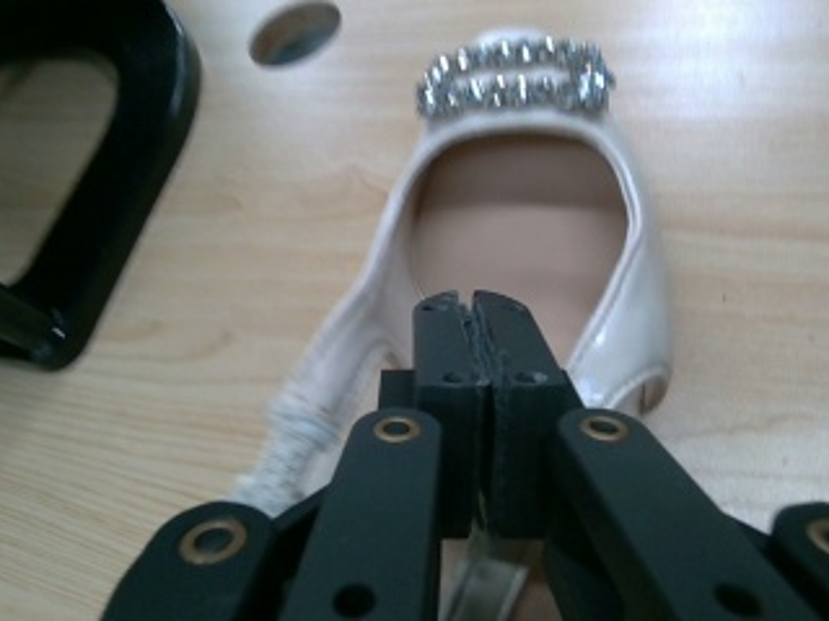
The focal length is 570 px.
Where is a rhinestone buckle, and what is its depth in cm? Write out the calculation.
Position in the image: (545, 71)
Endpoints: (515, 43), (517, 108)
Apparent size = sqrt((517 - 515)^2 + (108 - 43)^2) = 65 px
Real size: about 1.9 cm
Distance from the camera = focal length * real size / apparent size = 570 * 1.9 / 65 = 16.7 cm
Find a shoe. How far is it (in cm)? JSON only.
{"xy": [519, 218], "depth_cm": 18.6}
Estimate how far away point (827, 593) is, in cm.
5.1
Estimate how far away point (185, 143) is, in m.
0.263
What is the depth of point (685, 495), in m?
0.061
